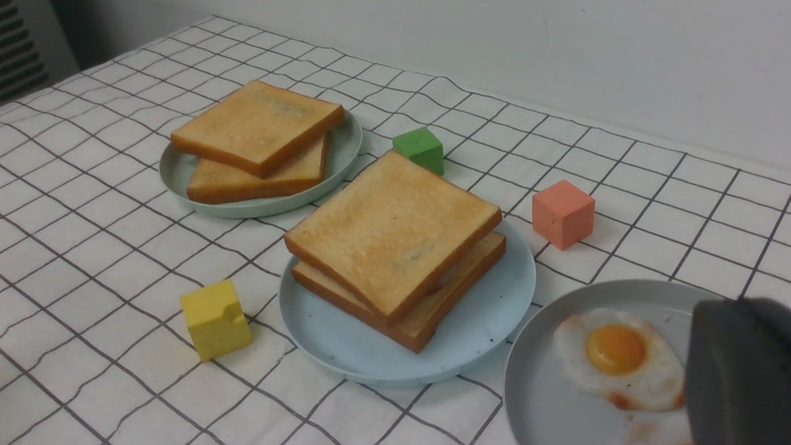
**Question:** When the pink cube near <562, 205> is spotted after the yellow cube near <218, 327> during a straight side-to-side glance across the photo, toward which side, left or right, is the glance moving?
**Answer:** right

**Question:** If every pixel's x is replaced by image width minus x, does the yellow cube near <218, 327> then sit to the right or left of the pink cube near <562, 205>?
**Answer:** right

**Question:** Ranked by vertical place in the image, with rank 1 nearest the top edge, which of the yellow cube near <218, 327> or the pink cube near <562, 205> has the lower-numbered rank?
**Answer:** the pink cube

